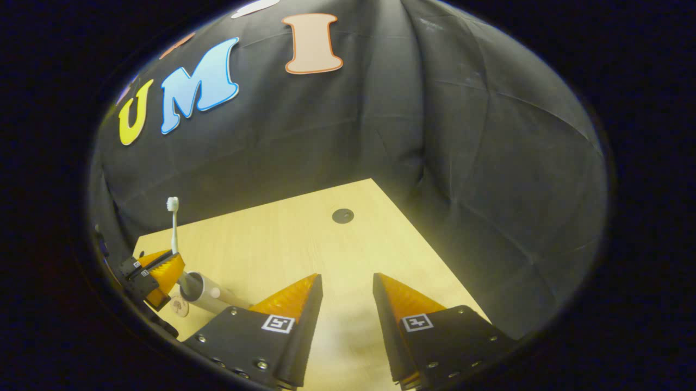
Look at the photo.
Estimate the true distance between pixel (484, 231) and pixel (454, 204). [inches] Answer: Around 5.0 inches
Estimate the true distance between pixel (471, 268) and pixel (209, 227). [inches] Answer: Around 30.7 inches
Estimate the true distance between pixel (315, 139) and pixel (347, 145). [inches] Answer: Around 3.8 inches
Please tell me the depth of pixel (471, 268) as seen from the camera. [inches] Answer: Around 15.3 inches
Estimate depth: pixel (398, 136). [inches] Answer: Around 18.9 inches
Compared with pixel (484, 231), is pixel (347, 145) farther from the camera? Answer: Yes
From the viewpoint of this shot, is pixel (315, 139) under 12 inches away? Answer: No
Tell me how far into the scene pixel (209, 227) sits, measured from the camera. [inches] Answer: Around 17.0 inches
